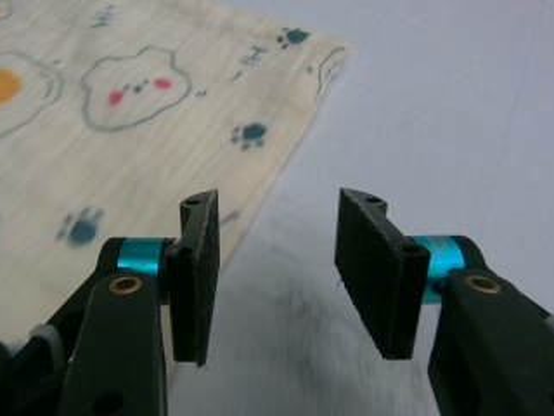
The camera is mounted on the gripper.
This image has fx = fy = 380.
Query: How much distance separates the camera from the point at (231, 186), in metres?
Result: The camera is separated from the point at (231, 186) by 0.141 m.
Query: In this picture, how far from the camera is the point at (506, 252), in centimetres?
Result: The range from the camera to the point at (506, 252) is 13.1 cm.
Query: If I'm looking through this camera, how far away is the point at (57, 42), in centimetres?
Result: The depth of the point at (57, 42) is 18.9 cm.
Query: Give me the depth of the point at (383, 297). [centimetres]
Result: The estimated depth of the point at (383, 297) from the camera is 7.9 cm.
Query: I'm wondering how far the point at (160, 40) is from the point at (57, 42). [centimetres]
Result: The point at (57, 42) and the point at (160, 40) sit about 5.6 cm from each other.
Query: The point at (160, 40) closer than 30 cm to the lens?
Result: yes
